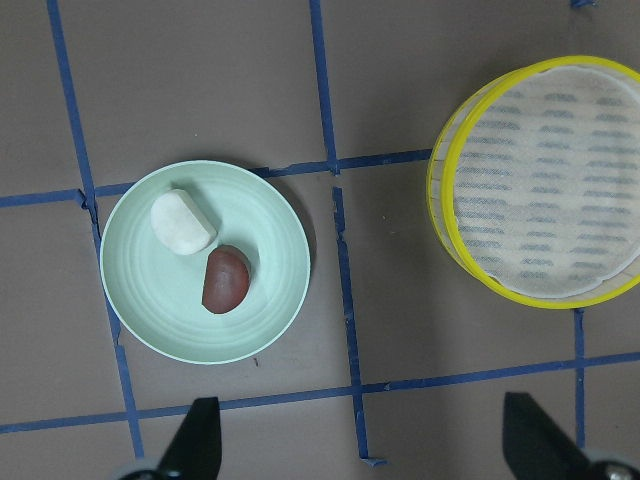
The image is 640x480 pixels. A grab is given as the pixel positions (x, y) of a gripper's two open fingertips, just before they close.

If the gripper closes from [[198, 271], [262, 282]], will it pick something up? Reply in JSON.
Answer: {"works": true}

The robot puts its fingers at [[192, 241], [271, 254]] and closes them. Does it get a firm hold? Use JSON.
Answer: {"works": false, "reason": "blocked"}

